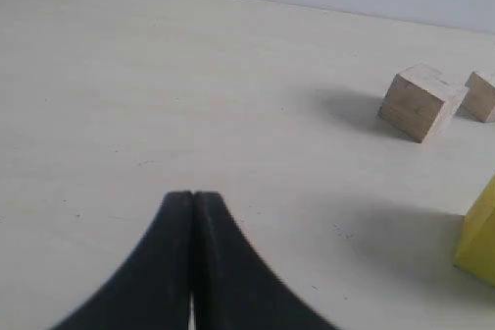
How wide is the small wooden cube at x=421, y=101, for grasping purposes? [centimeters] Reply in plain English.

Just about 7 centimetres.

Could you estimate how far the small wooden cube at x=421, y=101 is from the camera? [centimeters] Reply in plain English.

Roughly 44 centimetres from the viewpoint.

